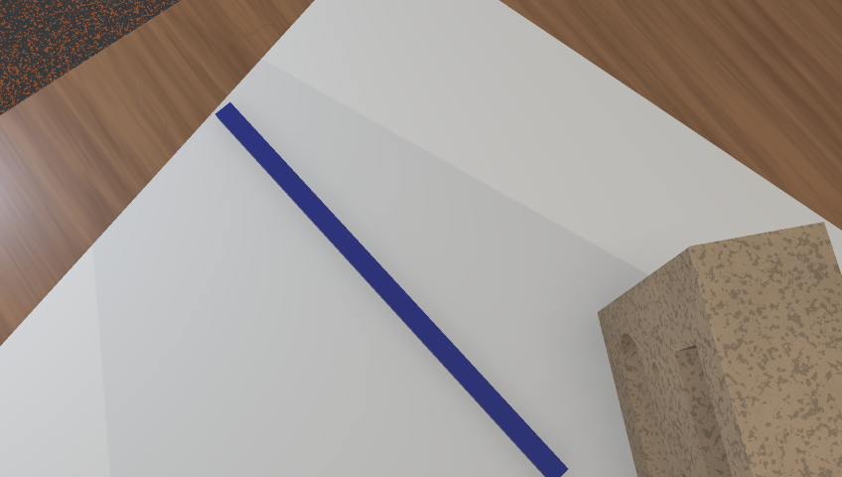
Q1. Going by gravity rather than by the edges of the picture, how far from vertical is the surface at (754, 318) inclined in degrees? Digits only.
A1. 90

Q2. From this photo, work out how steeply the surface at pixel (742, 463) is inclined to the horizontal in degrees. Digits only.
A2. 90

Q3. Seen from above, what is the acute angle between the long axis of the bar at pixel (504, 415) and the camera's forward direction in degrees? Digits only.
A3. 42

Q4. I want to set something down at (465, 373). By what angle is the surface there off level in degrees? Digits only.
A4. 0

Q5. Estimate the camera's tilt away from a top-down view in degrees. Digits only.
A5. 15

